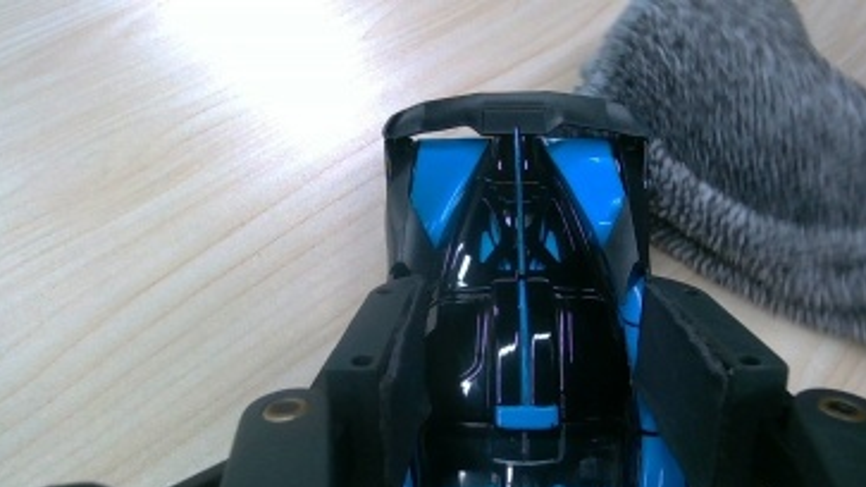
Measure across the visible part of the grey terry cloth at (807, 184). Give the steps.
Real size: about 6.0 cm
Edges: (743, 291), (865, 89)
Apparent size = sqrt((865 - 743)^2 + (291 - 89)^2) = 236 px
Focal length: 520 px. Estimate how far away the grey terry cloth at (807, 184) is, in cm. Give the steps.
Distance = focal length * real size / apparent size = 520 * 6.0 / 236 = 13.2 cm
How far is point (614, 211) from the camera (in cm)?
11.1
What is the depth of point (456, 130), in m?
0.123
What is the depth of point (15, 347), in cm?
13.8
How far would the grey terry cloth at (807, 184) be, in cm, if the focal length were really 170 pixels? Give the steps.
Distance = focal length * real size / apparent size = 170 * 6.0 / 236 = 4.3 cm
